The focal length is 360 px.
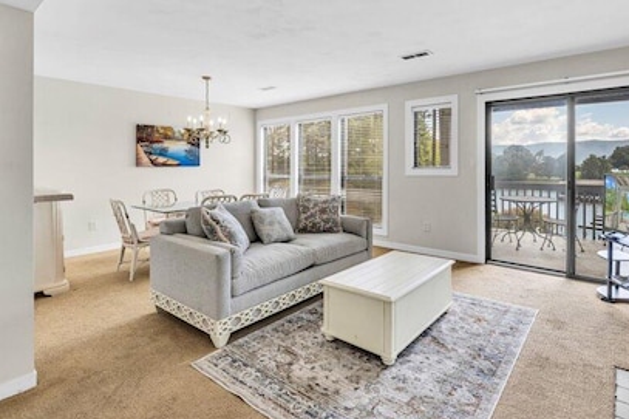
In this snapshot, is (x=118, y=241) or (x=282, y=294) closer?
(x=282, y=294)

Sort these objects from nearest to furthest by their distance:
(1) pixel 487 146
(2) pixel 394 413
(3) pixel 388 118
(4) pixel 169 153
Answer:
(2) pixel 394 413 → (1) pixel 487 146 → (3) pixel 388 118 → (4) pixel 169 153

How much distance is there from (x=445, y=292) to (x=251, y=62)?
122 inches

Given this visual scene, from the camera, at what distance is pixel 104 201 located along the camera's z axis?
213 inches

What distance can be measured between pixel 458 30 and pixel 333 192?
3.51 metres

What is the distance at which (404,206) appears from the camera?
16.7ft

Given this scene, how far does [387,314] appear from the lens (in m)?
2.26

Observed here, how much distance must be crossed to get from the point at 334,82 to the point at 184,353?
12.2 ft

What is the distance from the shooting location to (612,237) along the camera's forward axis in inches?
118

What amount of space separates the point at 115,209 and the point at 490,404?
3.91m

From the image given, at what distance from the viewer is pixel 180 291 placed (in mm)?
2914

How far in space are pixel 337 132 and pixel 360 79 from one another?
1.24 metres

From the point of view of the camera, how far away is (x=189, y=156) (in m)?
6.18

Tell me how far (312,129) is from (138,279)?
3488 mm

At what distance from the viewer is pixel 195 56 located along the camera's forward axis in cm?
378

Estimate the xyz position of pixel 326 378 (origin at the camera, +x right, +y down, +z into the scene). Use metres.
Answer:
(0.09, 0.96, 2.23)

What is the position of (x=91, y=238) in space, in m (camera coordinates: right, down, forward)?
(-3.04, 0.35, 5.38)

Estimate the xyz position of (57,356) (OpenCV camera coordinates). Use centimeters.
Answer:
(-163, 92, 262)

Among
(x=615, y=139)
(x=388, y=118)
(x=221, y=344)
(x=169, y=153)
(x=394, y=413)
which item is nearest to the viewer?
(x=394, y=413)

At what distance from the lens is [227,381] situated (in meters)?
2.25

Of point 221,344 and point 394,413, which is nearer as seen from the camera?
point 394,413

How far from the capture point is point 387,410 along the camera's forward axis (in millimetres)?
1935

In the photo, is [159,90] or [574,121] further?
[159,90]
